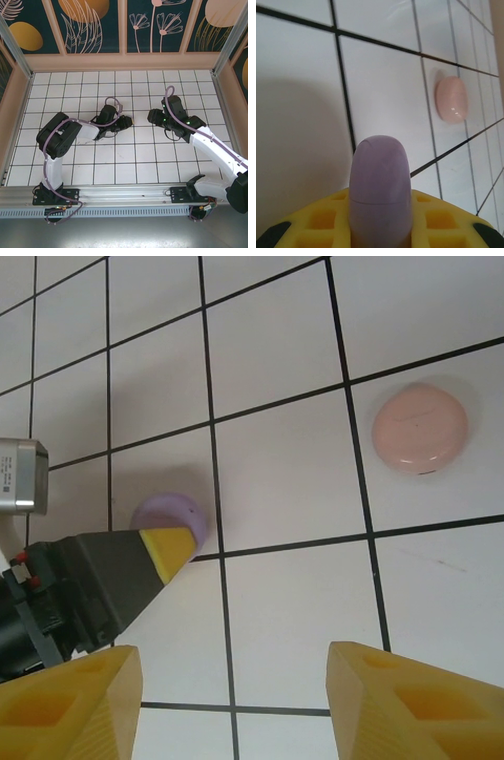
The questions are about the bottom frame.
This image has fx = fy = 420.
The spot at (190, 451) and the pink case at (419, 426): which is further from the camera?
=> the spot at (190, 451)
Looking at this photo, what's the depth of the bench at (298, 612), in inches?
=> about 10.3in
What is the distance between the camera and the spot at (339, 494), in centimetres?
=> about 26.4cm
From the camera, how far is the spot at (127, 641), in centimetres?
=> about 30.6cm
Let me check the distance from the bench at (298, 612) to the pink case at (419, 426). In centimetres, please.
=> about 12.9cm
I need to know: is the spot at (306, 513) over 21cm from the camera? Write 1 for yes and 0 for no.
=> 1
